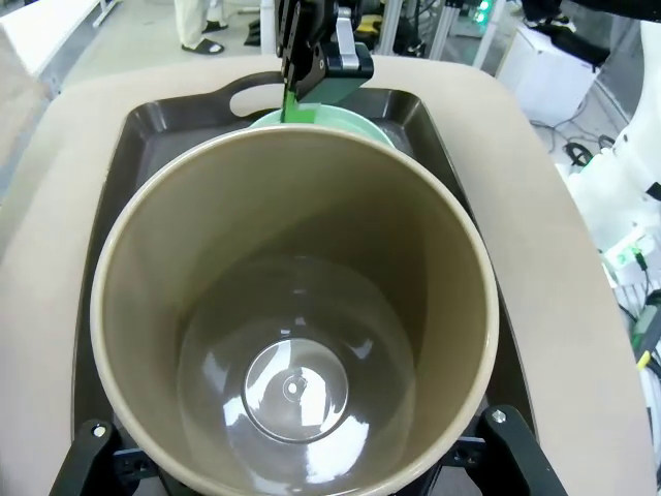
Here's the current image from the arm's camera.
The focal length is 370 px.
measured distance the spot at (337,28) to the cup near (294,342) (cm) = 16.0
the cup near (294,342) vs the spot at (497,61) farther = spot at (497,61)
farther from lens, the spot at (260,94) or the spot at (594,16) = spot at (594,16)
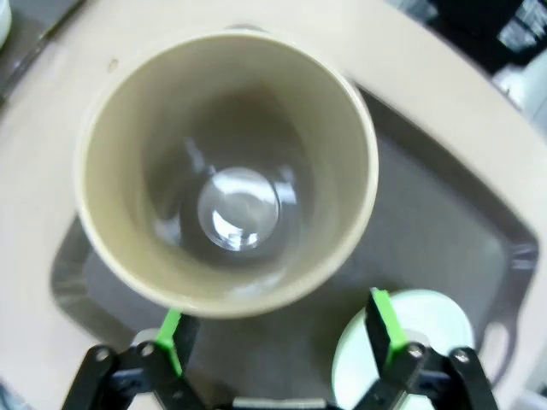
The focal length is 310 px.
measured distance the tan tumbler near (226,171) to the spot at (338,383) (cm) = 17.1
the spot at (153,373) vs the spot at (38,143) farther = spot at (38,143)
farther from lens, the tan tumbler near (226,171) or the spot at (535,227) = spot at (535,227)
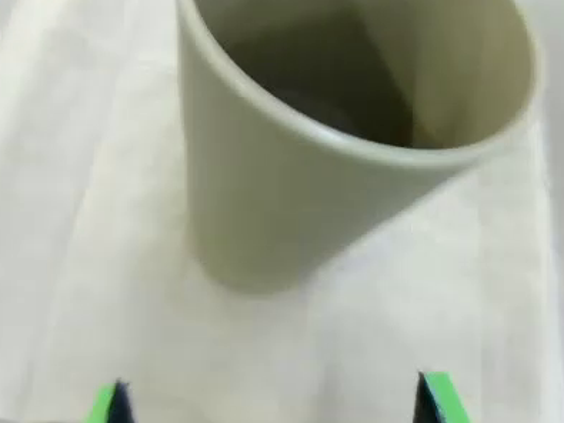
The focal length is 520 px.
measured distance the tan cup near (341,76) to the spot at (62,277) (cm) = 15.3
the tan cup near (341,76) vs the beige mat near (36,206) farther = beige mat
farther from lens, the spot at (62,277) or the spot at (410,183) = spot at (62,277)
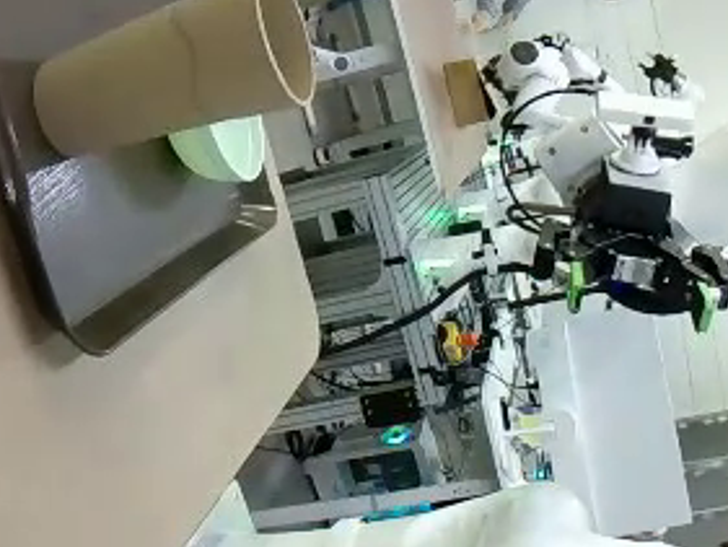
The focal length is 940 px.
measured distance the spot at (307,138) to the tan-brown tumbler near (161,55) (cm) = 341.9
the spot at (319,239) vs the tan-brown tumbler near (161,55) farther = spot at (319,239)
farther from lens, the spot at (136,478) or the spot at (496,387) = spot at (496,387)
